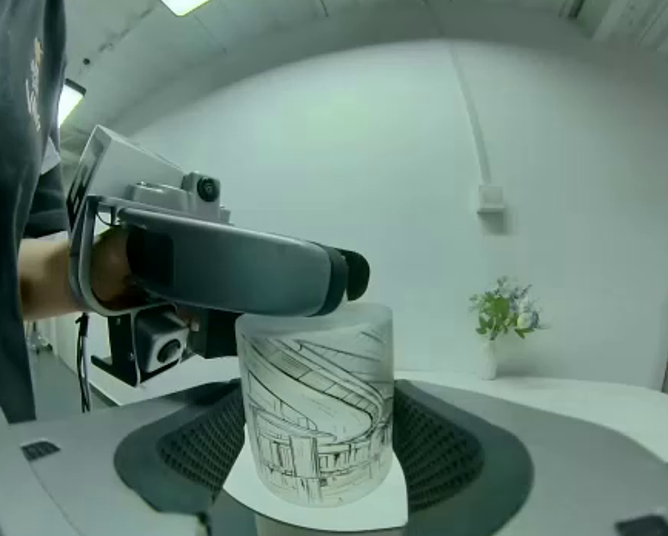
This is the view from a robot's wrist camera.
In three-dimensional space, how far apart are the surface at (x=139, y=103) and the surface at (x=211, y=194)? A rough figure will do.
Looks like 248 cm.

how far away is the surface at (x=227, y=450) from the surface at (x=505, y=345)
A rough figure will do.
I get 91 cm.

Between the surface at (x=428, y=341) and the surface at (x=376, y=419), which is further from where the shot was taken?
The surface at (x=428, y=341) is further.

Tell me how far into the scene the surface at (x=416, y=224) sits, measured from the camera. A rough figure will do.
Roughly 81 cm from the viewpoint.

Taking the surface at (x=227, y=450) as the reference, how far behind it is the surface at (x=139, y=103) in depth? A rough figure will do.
130 cm, approximately.

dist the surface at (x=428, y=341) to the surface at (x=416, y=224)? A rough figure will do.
They're about 41 cm apart.

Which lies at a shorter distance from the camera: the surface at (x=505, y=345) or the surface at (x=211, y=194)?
The surface at (x=211, y=194) is nearer the lens.

